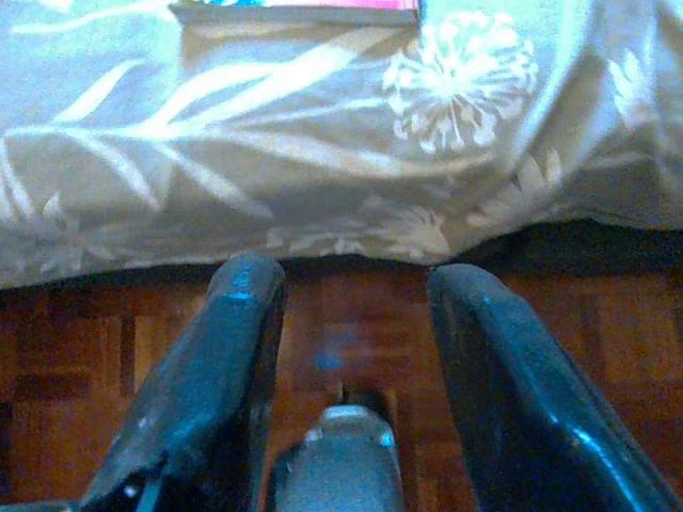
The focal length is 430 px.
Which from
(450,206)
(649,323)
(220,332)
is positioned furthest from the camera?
(649,323)

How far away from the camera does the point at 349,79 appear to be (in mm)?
261

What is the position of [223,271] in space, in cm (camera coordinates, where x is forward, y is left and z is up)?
(8.5, 2.3, -0.4)

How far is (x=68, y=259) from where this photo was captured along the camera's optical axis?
1.295 ft

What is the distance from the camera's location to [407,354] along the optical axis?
0.654 metres

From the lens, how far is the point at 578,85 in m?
0.258

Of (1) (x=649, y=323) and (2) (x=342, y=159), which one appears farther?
(1) (x=649, y=323)

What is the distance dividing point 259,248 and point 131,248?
110 millimetres

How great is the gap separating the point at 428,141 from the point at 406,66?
0.047m

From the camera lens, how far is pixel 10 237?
323mm

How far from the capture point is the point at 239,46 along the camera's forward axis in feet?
0.870

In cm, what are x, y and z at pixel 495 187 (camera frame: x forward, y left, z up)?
(30.1, -11.3, 4.7)

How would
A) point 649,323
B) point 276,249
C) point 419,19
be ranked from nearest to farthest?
point 419,19 < point 276,249 < point 649,323

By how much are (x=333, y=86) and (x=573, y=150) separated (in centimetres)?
16.2

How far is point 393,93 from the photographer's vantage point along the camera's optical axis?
26.1cm

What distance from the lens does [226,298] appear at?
0.238 feet

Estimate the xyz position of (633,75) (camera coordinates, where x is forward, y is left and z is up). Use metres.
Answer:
(0.258, -0.182, 0.110)

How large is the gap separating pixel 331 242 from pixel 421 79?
185 millimetres

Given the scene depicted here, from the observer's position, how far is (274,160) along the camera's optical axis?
27.9cm

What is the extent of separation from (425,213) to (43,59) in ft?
0.955

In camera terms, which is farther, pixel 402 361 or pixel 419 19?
pixel 402 361

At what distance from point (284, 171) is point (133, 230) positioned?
0.438 feet

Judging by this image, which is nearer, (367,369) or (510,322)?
(510,322)
